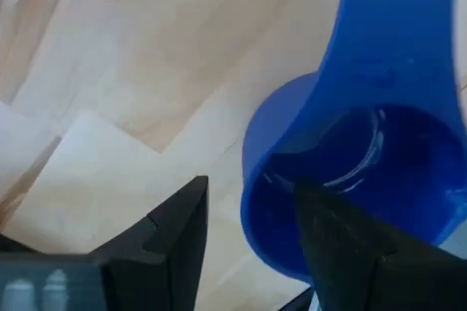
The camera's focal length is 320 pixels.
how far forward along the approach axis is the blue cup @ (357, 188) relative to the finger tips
4.7 cm
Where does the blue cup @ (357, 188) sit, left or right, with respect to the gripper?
Right
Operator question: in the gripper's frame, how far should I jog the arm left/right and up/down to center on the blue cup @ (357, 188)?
5.7 cm right and 2.5 cm down
